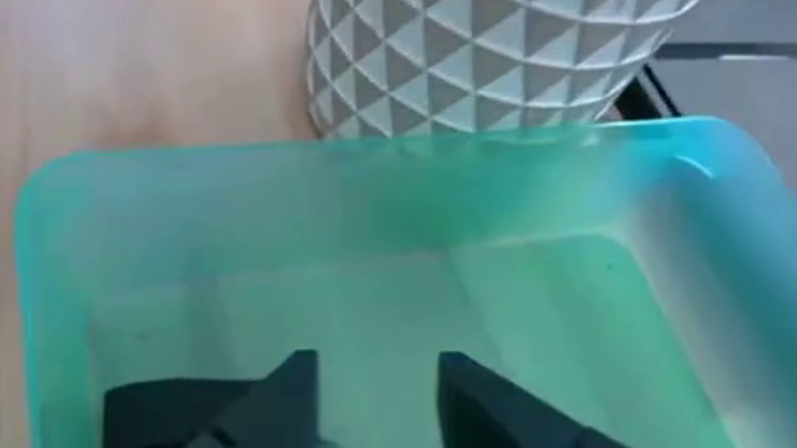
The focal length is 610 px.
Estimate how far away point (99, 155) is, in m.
0.16
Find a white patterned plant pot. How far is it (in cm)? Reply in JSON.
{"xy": [473, 40], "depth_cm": 18.4}
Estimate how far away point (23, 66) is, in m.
0.25
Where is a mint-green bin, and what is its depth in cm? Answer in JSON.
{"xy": [601, 254], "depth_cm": 27.4}
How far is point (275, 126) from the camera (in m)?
0.27
